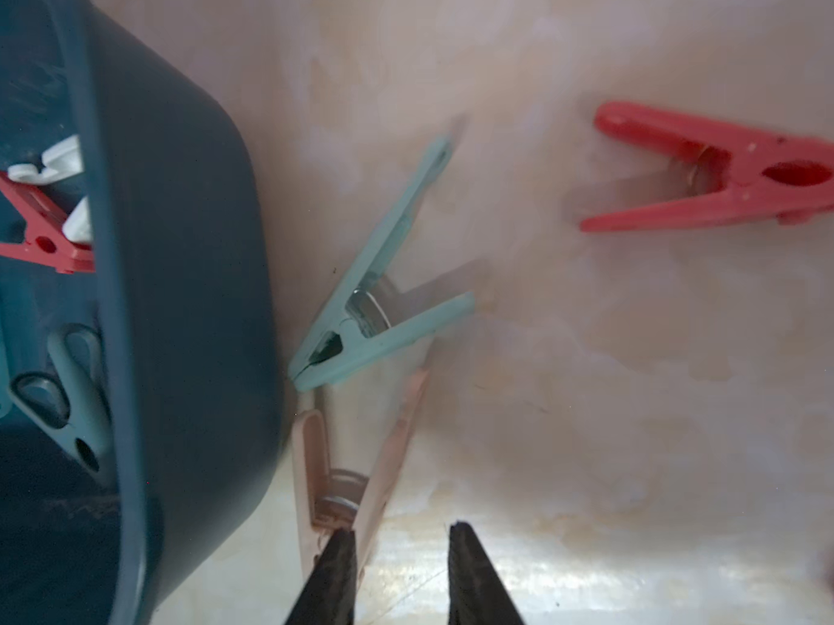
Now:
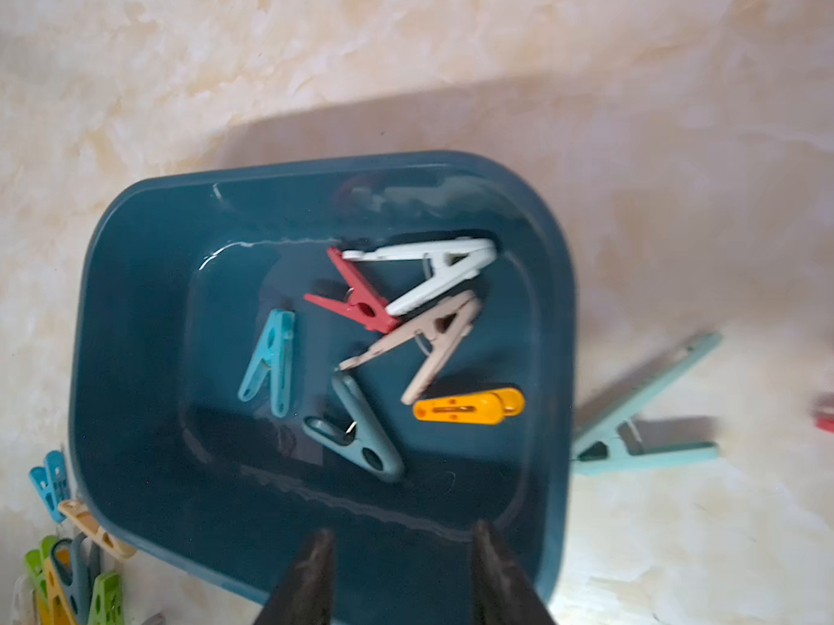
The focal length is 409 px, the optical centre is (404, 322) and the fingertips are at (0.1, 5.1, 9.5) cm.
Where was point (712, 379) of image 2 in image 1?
[462, 211]
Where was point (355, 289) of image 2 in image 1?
[29, 220]
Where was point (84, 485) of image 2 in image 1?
out of view
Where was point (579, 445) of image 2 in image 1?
[305, 346]
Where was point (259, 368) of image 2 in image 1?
out of view
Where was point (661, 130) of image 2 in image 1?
out of view
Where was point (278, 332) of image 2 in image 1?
out of view
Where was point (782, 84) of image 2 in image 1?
out of view
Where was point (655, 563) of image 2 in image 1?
[442, 478]
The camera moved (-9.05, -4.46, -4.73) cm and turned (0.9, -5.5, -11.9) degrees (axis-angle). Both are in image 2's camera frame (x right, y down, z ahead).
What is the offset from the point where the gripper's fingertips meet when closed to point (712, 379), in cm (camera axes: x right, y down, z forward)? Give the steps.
Same point in image 1: (462, 211)
Lens distortion: small
Without the rotation = (462, 211) rotated by (-0.9, 5.5, 11.9) degrees = (524, 234)
Disparity in x = 524 − 712 = -188 px
Pixels from centre = 524 − 404 = 120 px
Depth = (focal length × move right − pixels from centre × move ahead) / disparity = (409 × (-9.05) − 120 × (-4.73)) / (-188) = (-3701.45 − (-567.6)) / (-188) = -3133.85 / (-188) = 16.7 cm
Right of the camera ≈ 12.7 cm
Down from the camera ≈ 2.2 cm
From the fingertips = (right, down, depth) − fingertips = (12.7, 2.2, 16.7) − (0.1, 5.1, 9.5) = (12.6, -2.9, 7.2) cm
Would the fingertips close on that exact spot? no
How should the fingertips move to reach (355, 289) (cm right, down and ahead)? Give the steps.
Same point in image 1: (29, 220)
Lens distortion: small
Without the rotation = (29, 220) rotated by (-0.9, 5.5, 11.9) degrees = (122, 169)
Disparity in x = 122 − 355 = -233 px
Pixels from centre = 122 − 404 = -282 px
Depth = (focal length × move right − pixels from centre × move ahead) / disparity = (409 × (-9.05) − (-282) × (-4.73)) / (-233) = (-3701.45 − 1333.86) / (-233) = -5035.31 / (-233) = 21.6 cm
Right of the camera = (x − centre x) × depth / focal length = (355 − 404) × 21.6 / 409 = -2.6 cm
Down from the camera = (y − centre y) × depth / focal length = (289 − 322) × 21.6 / 409 = -1.7 cm
From the fingertips = (right, down, depth) − fingertips = (-2.6, -1.7, 21.6) − (0.1, 5.1, 9.5) = (-2.7, -6.8, 12.1) cm
Would the fingertips close on that exact spot? no
